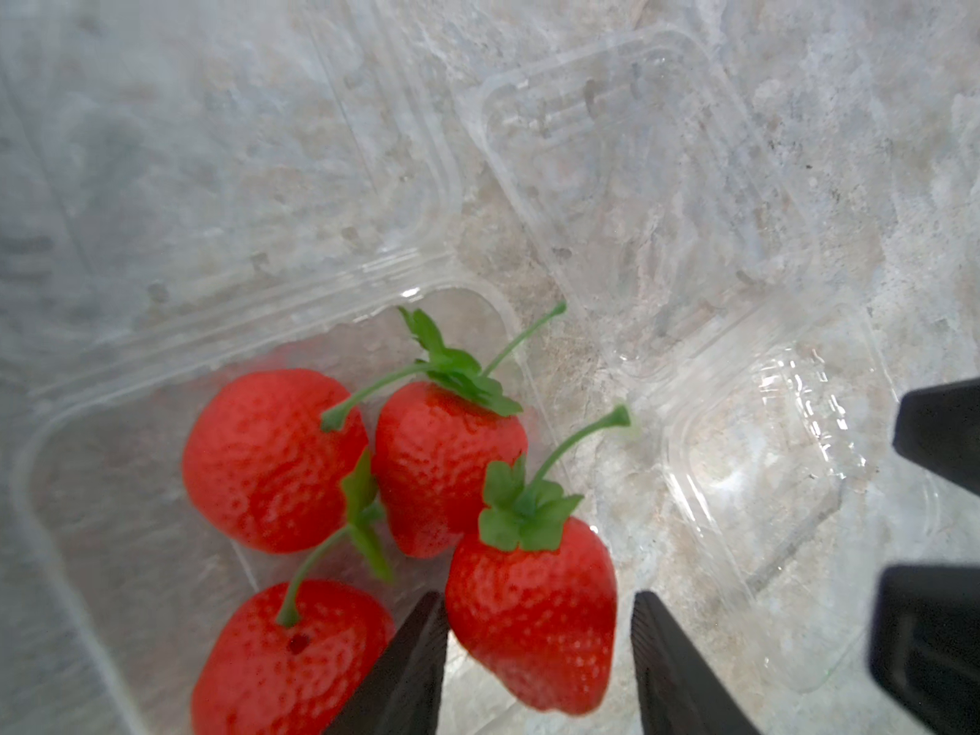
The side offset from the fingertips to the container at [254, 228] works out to 3.1 inches to the left.
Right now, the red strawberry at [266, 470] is 2.6 inches from the gripper tips.
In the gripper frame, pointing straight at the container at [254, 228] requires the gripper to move up.
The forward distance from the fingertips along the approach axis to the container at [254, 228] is 2.2 inches.
